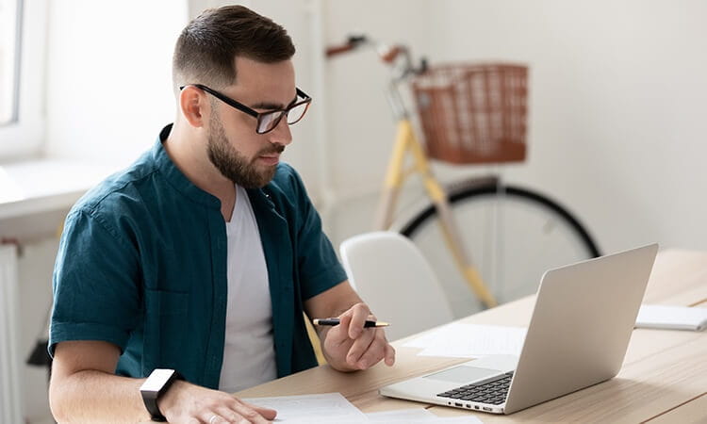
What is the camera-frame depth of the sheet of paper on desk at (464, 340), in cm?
186.0
